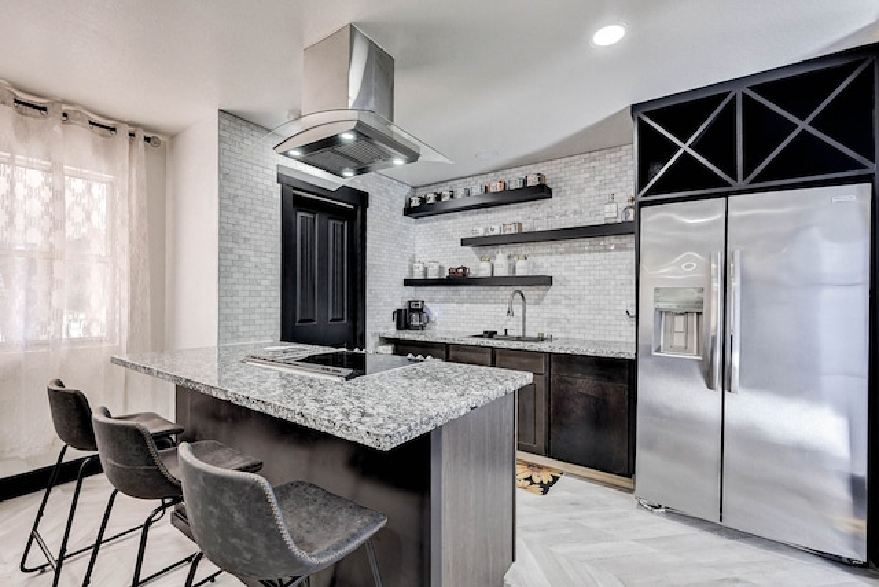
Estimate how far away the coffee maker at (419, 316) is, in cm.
454.7
